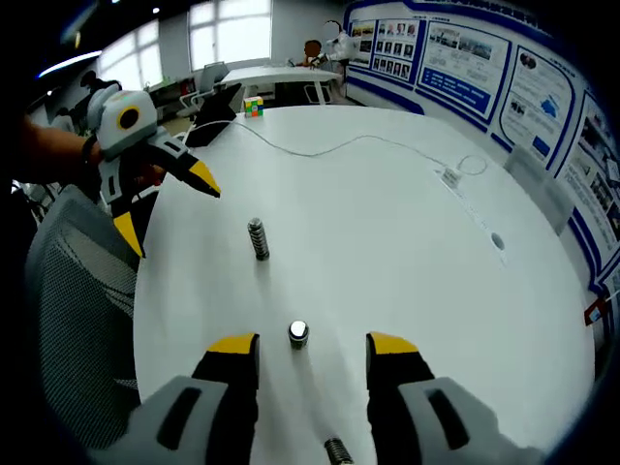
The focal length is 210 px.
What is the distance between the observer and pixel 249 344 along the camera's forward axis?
8.9 cm

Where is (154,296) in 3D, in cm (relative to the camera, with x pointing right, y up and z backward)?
(-19.3, -7.1, -18.6)

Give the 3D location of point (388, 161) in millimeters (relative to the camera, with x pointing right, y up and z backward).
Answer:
(162, 166, -394)

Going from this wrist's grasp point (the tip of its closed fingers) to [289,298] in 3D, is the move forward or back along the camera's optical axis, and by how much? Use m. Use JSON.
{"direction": "forward", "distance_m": 0.078}

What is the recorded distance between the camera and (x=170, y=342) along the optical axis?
0.515 feet

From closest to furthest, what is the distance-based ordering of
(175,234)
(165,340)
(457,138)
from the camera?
(165,340) → (175,234) → (457,138)

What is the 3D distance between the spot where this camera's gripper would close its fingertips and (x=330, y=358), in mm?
67

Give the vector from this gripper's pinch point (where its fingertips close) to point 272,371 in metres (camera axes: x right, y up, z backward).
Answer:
(-0.041, -0.060, -0.031)

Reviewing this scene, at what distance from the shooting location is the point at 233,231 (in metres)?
0.255

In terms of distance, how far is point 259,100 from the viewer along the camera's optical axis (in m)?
0.506

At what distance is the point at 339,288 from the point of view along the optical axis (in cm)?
21.4

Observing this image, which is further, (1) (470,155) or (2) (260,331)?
(1) (470,155)

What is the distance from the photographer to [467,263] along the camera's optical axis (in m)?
0.241

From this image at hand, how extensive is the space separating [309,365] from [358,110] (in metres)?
0.768

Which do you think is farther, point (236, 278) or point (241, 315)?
point (236, 278)

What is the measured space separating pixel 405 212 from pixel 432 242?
0.212 ft

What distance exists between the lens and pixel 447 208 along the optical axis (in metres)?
0.314

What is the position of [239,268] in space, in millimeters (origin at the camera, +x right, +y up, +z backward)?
(-84, -34, -221)

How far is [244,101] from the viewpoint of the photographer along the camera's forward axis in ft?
1.654

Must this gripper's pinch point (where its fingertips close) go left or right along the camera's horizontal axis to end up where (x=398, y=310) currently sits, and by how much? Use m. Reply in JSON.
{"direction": "right", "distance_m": 0.089}

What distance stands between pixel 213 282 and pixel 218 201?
137 mm

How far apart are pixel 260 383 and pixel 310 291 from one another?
109 millimetres

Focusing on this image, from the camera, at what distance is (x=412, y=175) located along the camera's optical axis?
368mm

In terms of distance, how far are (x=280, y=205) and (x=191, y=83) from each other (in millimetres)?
4407

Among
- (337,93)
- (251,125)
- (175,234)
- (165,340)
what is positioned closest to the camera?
(165,340)

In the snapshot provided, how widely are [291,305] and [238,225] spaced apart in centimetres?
13.1

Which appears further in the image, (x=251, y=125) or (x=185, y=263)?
(x=251, y=125)
